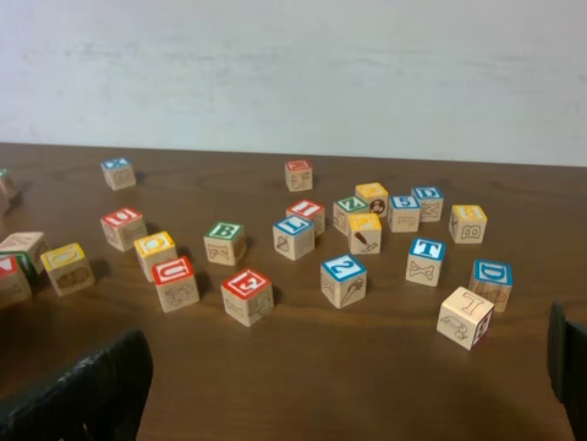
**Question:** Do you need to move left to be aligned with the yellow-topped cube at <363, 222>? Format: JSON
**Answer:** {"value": false}

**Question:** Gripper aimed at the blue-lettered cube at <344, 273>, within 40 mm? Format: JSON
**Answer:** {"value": false}

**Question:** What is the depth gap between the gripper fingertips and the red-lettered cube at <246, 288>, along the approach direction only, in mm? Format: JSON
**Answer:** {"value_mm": 191}

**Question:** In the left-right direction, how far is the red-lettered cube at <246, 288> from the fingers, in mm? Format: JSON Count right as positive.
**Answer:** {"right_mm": -79}

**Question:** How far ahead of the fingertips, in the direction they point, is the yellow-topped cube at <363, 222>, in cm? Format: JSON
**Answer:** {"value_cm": 29.0}

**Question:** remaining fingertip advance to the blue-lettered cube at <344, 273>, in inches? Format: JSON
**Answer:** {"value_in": 8.3}

